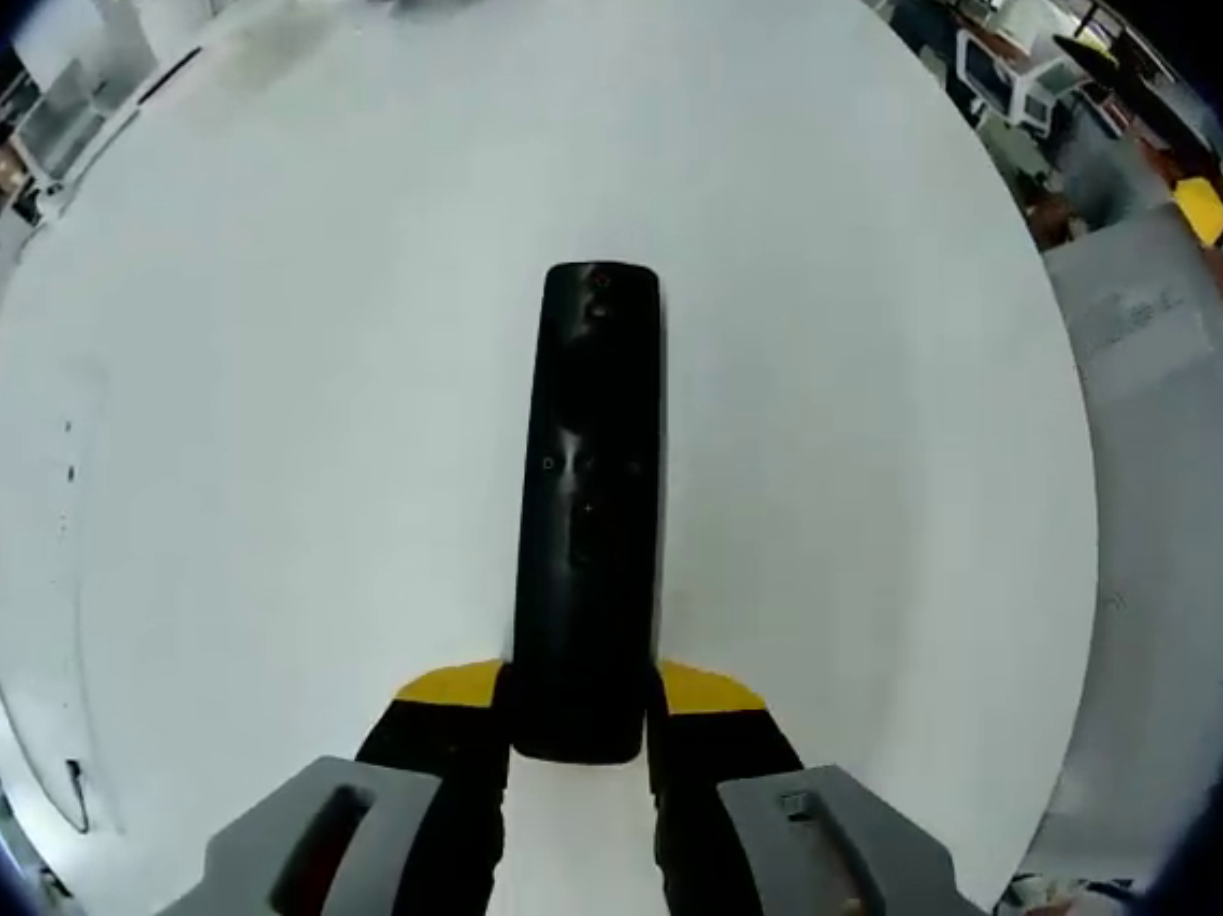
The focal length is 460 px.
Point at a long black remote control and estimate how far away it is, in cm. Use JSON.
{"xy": [581, 669], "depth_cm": 10.1}
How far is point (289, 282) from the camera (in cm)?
15.1
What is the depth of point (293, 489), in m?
0.13
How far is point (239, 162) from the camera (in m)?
0.18
